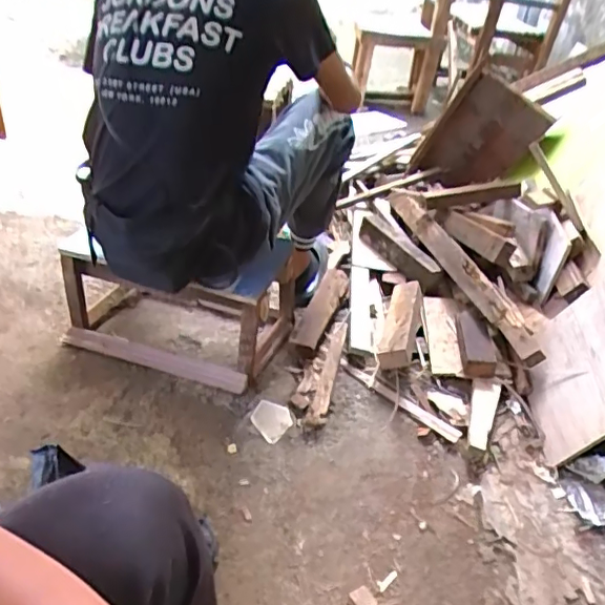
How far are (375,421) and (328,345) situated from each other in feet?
0.766

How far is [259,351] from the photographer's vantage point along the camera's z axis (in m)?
1.311

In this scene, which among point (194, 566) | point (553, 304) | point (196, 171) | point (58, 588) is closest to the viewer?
point (58, 588)

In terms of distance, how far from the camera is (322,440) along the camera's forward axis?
1.141 metres

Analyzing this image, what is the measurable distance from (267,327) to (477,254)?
57.0 centimetres

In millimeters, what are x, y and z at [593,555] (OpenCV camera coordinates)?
(477, 413, 959)

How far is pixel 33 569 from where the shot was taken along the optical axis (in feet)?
0.941

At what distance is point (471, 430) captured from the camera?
1.131m

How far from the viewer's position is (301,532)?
0.955 metres

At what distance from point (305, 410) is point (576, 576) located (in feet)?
1.774

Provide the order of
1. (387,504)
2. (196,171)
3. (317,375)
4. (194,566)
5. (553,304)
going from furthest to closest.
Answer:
1. (553,304)
2. (317,375)
3. (387,504)
4. (196,171)
5. (194,566)

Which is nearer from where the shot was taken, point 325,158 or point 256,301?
point 256,301

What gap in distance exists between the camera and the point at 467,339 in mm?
1314

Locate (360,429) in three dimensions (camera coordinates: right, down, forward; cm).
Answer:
(11.6, 25.1, 116.2)

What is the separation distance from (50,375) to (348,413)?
0.622 meters

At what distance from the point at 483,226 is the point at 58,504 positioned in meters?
1.356

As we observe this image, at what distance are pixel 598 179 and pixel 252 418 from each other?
1207mm

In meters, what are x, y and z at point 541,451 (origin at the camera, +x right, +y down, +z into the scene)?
(0.462, 0.287, 1.133)

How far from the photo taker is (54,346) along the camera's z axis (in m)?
1.229

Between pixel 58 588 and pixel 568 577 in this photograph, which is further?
pixel 568 577

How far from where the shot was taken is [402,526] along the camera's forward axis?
3.248 feet

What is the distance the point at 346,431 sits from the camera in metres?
1.170
